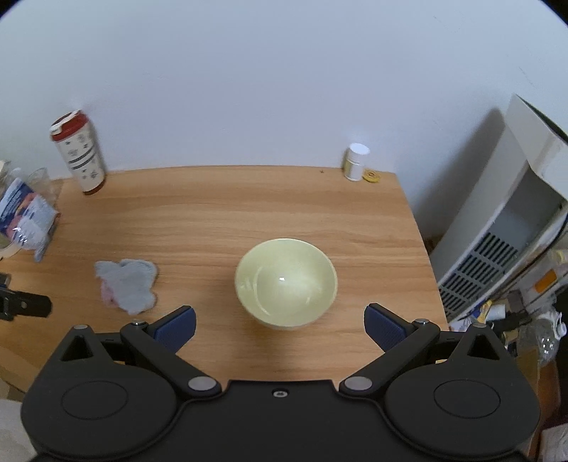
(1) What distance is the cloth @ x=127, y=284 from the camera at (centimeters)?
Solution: 31.5 cm
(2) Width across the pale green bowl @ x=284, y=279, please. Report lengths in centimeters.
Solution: 11.2 cm
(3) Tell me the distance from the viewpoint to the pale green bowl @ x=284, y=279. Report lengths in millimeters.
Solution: 346 mm
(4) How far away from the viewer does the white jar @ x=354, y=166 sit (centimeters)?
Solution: 48.4 cm
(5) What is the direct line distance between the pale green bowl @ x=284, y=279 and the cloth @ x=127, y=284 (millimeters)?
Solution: 219 mm
